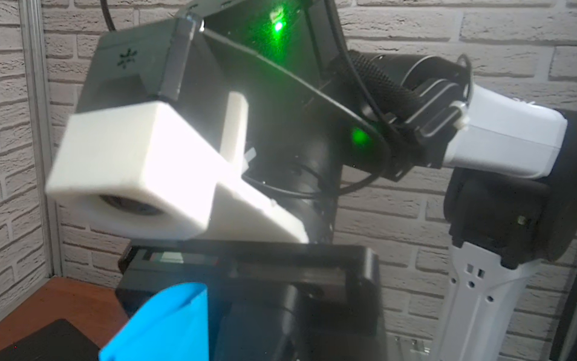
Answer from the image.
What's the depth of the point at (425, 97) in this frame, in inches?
I'd estimate 10.6 in.
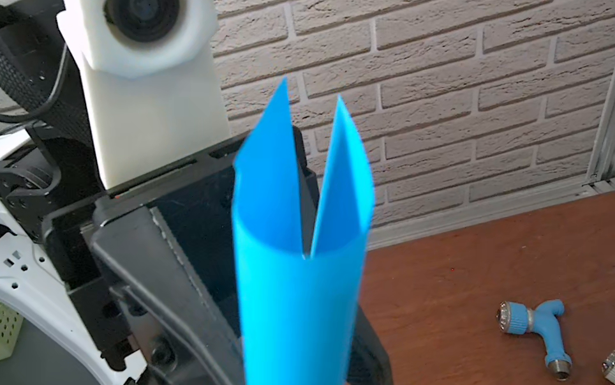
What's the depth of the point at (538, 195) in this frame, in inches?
I'd estimate 31.5 in.
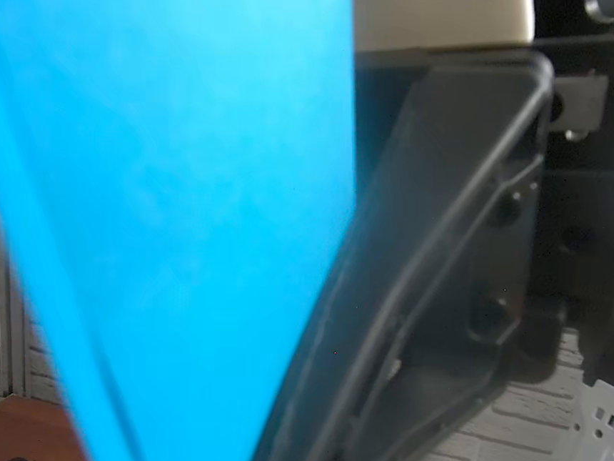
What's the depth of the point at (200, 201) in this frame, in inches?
I'd estimate 1.9 in.
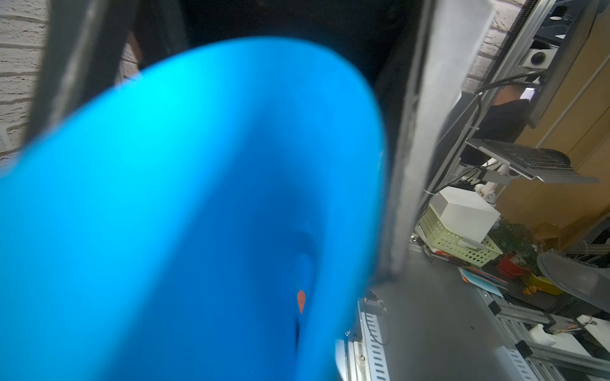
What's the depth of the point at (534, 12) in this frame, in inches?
I'd estimate 18.4 in.
